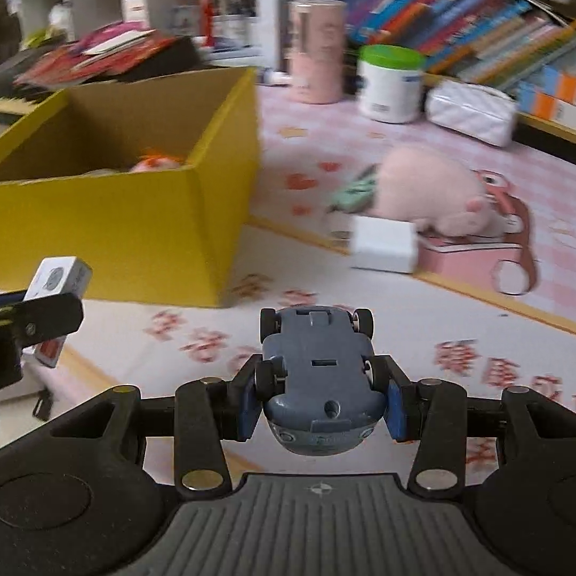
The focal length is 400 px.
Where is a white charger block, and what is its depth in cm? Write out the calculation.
Position in the image: (384, 244)
Edge pixels: (349, 241), (418, 249)
Size in the image = √((418 − 349)² + (249 − 241)²) = 69 px
Actual size ≈ 5.7 cm
Depth = focal length × actual size / size in the image = 400 × 5.7 / 69 = 33.0 cm
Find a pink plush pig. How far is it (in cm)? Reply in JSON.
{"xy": [432, 193], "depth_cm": 32.6}
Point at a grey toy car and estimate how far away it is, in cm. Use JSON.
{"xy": [320, 374], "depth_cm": 11.6}
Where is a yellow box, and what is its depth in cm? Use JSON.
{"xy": [120, 230], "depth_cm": 23.9}
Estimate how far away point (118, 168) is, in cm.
44.2
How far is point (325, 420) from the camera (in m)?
0.10
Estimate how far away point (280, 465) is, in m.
0.21
